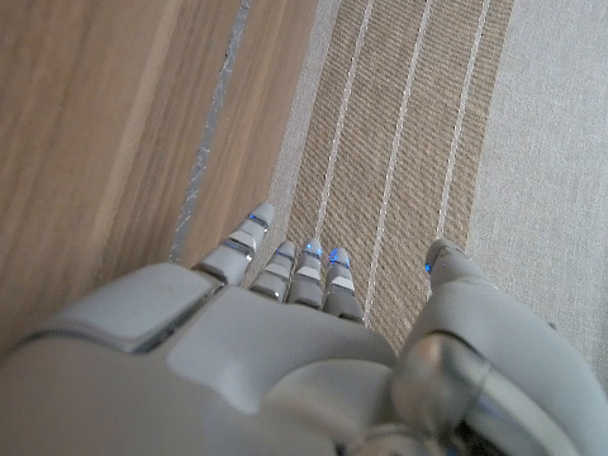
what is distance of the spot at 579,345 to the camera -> ~0.442 metres
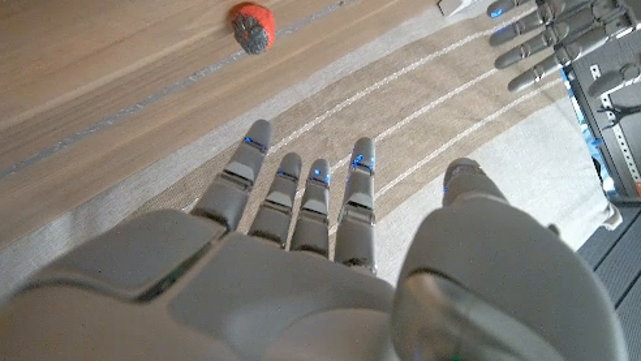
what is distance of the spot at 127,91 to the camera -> ~0.324 metres
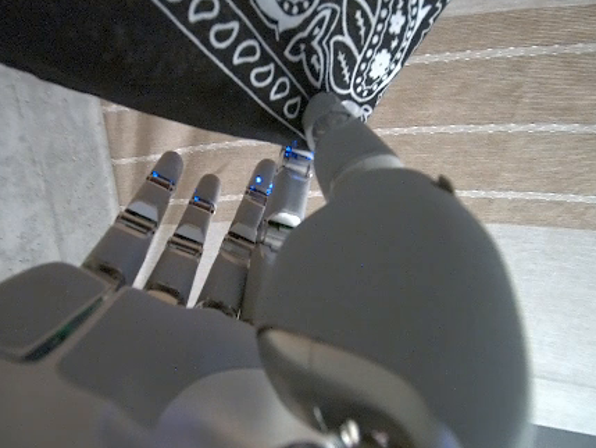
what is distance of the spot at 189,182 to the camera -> ~0.672 metres
